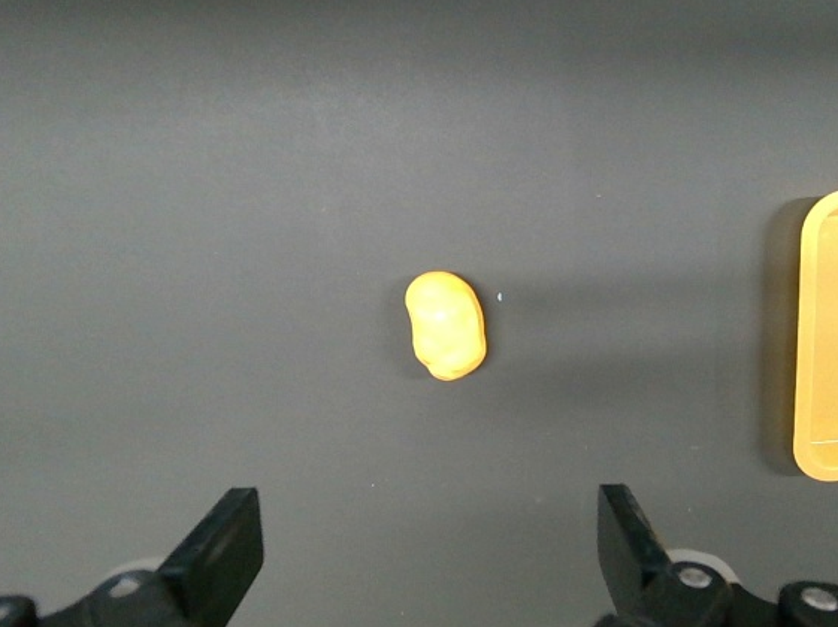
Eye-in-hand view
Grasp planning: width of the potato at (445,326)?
6 centimeters
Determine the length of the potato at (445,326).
9 centimeters
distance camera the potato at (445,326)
47 centimeters
